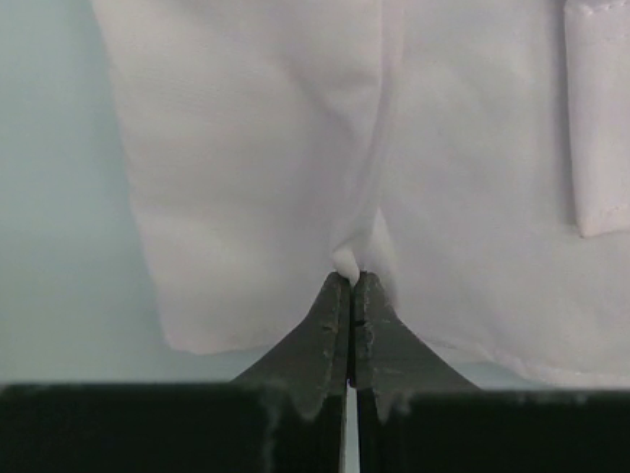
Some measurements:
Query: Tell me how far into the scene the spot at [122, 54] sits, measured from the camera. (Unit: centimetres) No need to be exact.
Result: 15 centimetres
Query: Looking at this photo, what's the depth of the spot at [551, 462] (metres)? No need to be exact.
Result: 0.03 metres
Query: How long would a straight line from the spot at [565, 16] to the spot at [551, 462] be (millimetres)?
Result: 117 millimetres
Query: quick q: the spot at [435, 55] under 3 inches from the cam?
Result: no
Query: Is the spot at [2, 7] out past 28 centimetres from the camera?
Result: no
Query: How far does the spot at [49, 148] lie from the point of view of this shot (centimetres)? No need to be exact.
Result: 19 centimetres
